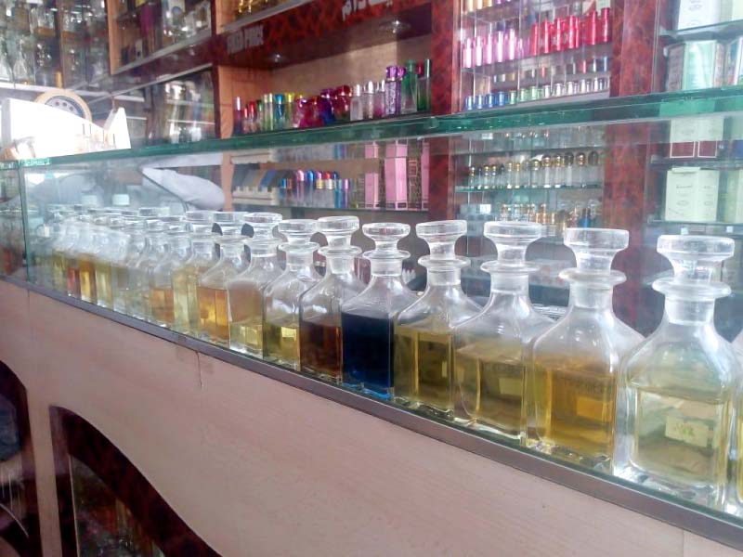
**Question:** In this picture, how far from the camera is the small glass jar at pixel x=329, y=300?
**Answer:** 92.2 cm.

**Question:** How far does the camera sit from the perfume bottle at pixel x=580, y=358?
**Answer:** 73.1 cm.

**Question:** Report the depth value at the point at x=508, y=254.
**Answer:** 80.8 cm.

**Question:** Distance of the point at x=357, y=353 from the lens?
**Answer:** 89.4 cm.

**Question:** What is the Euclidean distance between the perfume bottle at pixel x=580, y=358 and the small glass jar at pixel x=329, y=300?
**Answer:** 29.4 cm.

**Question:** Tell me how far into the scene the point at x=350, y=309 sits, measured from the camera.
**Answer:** 89.2 cm.

